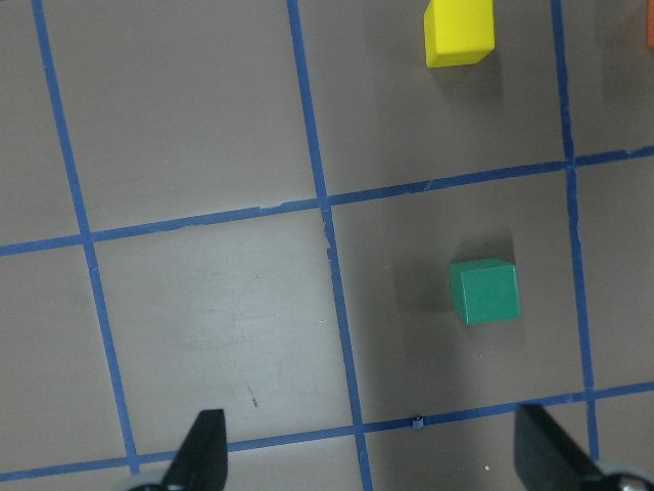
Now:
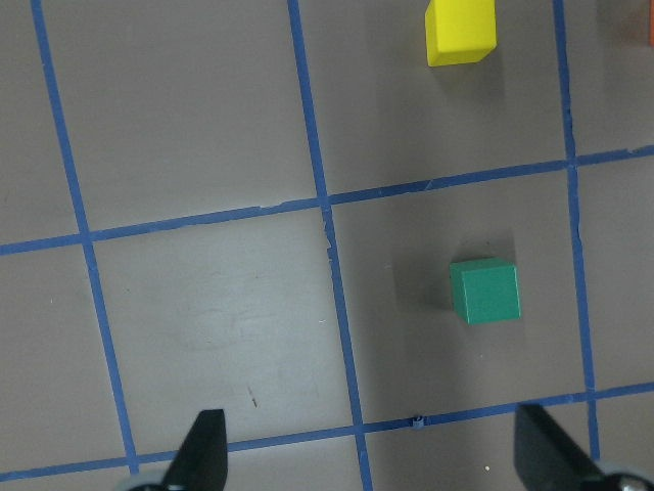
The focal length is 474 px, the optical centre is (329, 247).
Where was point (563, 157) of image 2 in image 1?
[562, 157]
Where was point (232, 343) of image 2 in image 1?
[232, 343]
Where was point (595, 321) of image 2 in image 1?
[594, 321]
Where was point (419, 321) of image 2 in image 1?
[419, 321]
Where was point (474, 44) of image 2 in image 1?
[473, 46]
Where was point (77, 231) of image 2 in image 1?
[77, 232]
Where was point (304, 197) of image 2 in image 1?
[303, 198]
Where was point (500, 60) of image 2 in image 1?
[498, 62]
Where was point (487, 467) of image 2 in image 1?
[487, 467]
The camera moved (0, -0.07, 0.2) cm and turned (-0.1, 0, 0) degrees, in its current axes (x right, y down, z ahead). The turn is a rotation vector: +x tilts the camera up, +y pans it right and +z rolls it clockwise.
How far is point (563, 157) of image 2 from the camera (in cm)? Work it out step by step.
In image 1: (562, 157)
Lens distortion: small
With the camera's turn undone = (562, 157) rotated by (0.1, 0, 0) degrees = (562, 156)
Parallax in x = 562 - 563 = -1 px, too small to triangulate
Depth ≈ 45.5 cm
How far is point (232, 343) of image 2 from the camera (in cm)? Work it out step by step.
In image 1: (232, 343)
Lens distortion: small
With the camera's turn undone = (232, 343) rotated by (0.1, 0, 0) degrees = (232, 342)
Parallax in y = 342 - 343 = -1 px, too small to triangulate
Depth ≈ 47.9 cm
